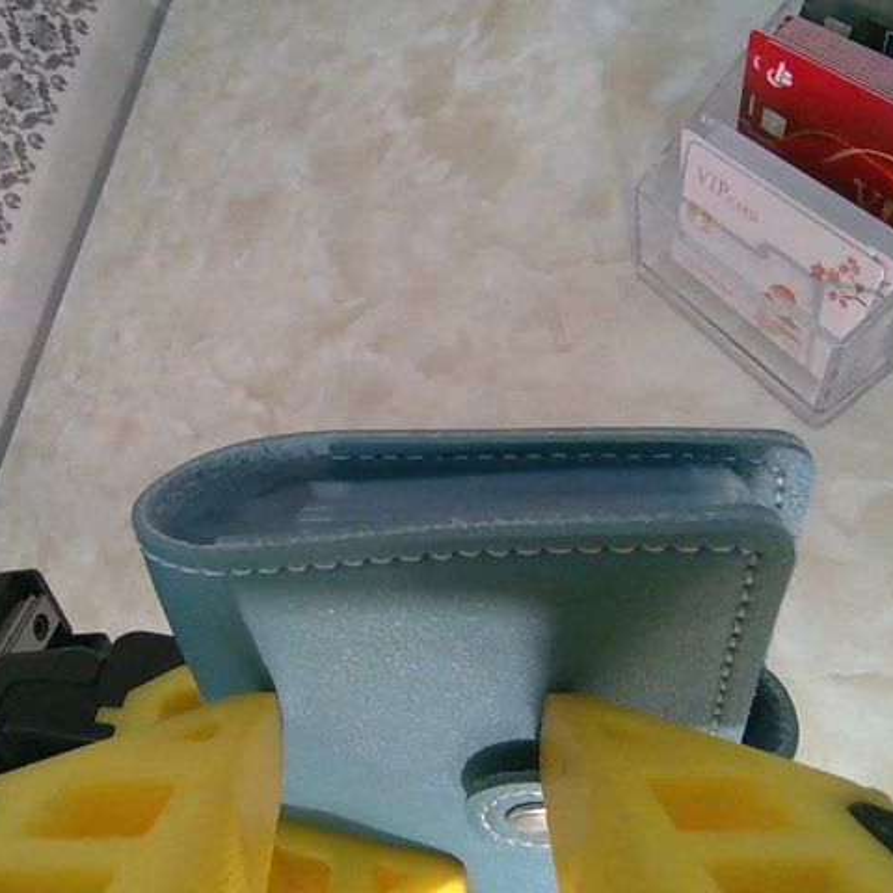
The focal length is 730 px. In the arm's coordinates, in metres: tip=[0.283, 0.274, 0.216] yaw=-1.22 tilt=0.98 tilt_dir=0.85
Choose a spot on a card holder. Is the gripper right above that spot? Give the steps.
Card holder: pixel (417, 585)
Spot straight below the gripper: (421, 730)
Offset right in the picture ≈ 0.011 m
Offset up in the picture ≈ 0.015 m
Picture right, in the arm's axes = (cos(yaw), sin(yaw)) = (cos(-1.22), sin(-1.22)) = (0.344, -0.939)
Picture up, in the arm's axes = (-sin(yaw), cos(yaw)) = (0.939, 0.344)
Move = offset right × picture right + offset up × picture up = 0.011 × (0.344, -0.939) + 0.015 × (0.939, 0.344) = (0.018, -0.005) m
Target = tip + move = (0.283, 0.274) + (0.018, -0.005) = (0.301, 0.269) m
Length of the move = √(0.018² + (-0.005)²) = 0.019 m
Lined up (within 0.02 m)? 0.019 < 0.02, so yes
